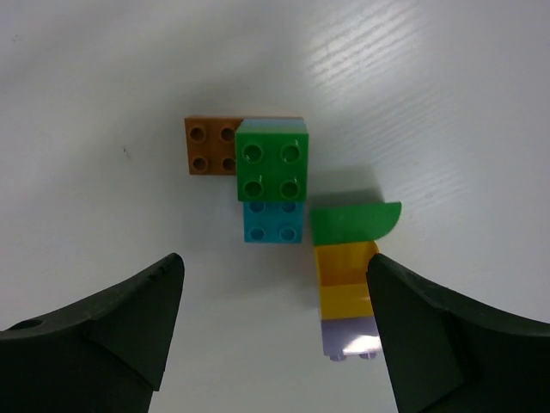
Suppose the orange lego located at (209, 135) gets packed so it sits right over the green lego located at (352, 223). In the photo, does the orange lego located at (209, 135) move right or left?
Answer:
Right.
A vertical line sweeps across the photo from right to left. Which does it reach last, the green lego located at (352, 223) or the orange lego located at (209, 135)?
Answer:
The orange lego.
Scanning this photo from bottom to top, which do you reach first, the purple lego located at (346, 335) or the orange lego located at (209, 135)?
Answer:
The purple lego.
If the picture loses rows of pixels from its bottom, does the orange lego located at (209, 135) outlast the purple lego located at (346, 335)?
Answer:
Yes.
